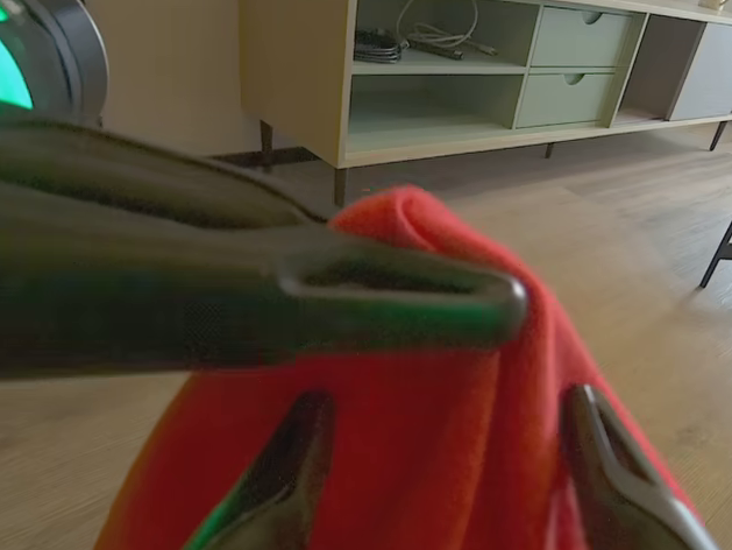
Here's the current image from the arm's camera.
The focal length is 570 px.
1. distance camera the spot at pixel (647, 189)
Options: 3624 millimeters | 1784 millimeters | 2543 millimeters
1784 millimeters
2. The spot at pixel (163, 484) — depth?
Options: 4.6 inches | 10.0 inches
4.6 inches
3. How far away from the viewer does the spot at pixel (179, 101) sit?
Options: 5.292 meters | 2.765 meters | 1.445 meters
1.445 meters
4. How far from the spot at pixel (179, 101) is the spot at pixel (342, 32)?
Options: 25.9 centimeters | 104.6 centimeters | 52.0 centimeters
52.0 centimeters
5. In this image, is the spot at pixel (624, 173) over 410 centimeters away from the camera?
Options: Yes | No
No
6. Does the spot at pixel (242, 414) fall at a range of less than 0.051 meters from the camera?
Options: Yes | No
No
